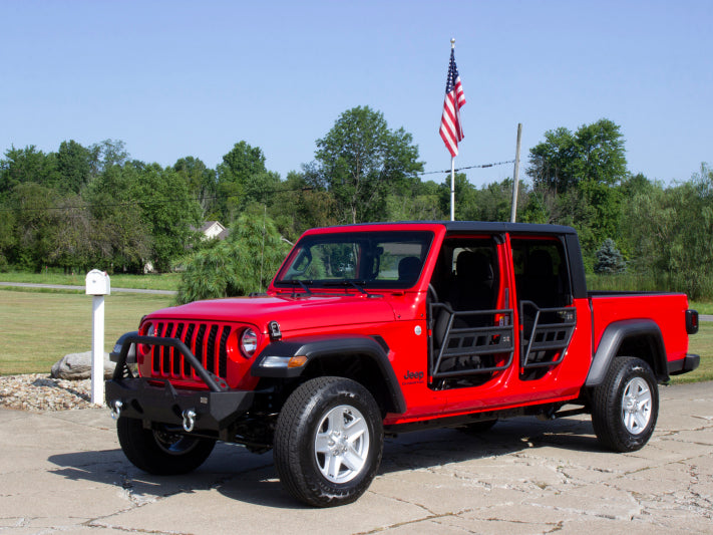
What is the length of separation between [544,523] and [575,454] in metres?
2.32

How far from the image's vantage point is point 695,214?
47139mm

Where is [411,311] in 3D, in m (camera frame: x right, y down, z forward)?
(0.40, 0.32, 5.89)

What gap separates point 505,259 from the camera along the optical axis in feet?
22.0

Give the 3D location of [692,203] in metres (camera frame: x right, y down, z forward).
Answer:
(19.58, -3.74, 47.27)

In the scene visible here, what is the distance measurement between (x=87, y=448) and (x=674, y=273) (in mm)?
44520

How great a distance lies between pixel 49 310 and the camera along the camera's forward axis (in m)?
29.5

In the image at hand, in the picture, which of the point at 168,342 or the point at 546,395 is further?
the point at 546,395

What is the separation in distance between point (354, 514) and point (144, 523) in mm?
1279

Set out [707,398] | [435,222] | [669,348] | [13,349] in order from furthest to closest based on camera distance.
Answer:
[13,349] → [707,398] → [669,348] → [435,222]

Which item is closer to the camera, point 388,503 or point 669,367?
point 388,503

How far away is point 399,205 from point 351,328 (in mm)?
73187

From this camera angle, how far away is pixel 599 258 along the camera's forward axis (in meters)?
60.9

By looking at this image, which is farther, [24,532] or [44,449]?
[44,449]

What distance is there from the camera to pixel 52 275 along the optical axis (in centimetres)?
7016

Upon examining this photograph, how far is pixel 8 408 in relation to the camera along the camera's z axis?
935 cm

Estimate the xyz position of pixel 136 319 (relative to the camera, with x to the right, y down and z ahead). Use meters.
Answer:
(-6.69, 1.59, 24.97)

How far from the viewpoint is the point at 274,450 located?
5114mm

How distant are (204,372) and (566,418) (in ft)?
17.4

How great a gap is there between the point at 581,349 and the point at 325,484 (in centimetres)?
287

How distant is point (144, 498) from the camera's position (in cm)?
560

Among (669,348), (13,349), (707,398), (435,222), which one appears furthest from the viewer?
(13,349)

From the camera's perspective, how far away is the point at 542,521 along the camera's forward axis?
4.98 metres
